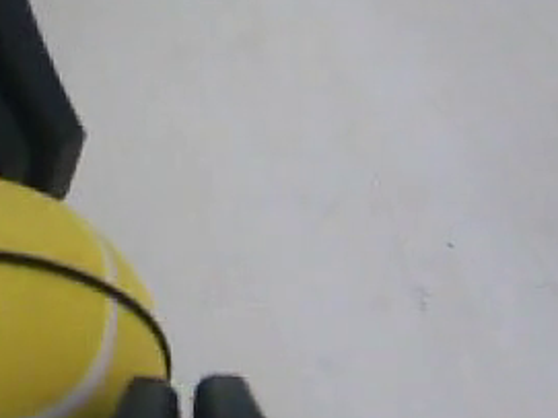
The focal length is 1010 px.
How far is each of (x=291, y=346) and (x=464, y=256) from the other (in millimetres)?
68

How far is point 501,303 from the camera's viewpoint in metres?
0.333

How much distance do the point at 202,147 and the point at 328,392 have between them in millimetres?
110

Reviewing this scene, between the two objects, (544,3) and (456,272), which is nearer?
(456,272)

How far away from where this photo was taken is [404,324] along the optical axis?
0.329 metres

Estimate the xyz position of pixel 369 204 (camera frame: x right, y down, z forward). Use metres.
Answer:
(0.032, -0.002, 0.359)

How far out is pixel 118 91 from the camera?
0.396 m

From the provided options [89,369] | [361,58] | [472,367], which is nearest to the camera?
[89,369]

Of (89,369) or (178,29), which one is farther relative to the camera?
(178,29)

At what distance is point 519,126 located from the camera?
15.00 inches

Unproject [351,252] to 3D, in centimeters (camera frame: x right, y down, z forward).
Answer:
(2.4, 1.5, 34.6)

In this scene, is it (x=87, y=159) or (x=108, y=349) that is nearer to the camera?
(x=108, y=349)

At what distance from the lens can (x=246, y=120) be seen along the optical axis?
38.5 cm

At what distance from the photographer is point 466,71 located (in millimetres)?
400

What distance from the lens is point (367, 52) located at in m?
0.407

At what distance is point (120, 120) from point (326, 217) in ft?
0.298

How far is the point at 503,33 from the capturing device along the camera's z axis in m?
0.413

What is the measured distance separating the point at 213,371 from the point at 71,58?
158mm

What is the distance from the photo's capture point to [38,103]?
154mm

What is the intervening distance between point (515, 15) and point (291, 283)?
16.0 cm

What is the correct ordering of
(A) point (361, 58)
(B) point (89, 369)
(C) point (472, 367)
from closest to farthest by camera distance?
1. (B) point (89, 369)
2. (C) point (472, 367)
3. (A) point (361, 58)

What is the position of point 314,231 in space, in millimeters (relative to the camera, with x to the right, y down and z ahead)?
(12, 8, 352)
